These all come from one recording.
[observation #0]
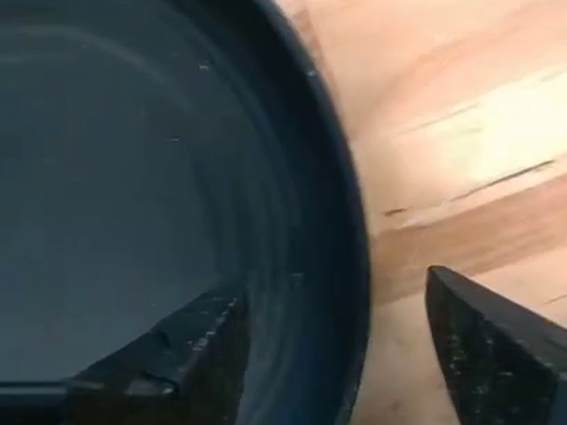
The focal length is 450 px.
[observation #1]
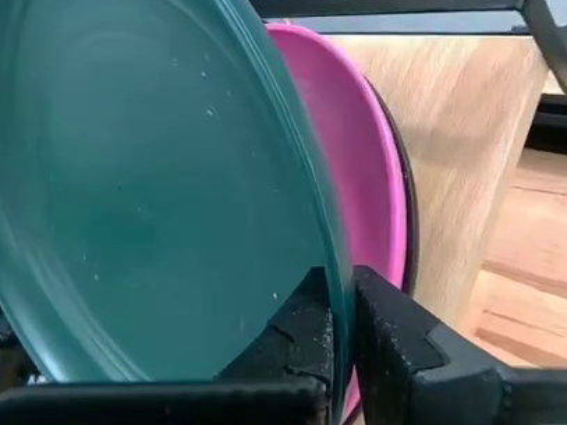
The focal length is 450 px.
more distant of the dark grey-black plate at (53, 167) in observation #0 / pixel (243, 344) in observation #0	The dark grey-black plate at (53, 167) in observation #0.
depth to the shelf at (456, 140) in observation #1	0.168 m.
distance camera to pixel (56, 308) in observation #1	0.187 m.
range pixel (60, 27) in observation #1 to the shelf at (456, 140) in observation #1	0.140 m.
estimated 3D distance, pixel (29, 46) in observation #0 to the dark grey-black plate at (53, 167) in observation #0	0.037 m.
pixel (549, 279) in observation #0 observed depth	0.113 m.
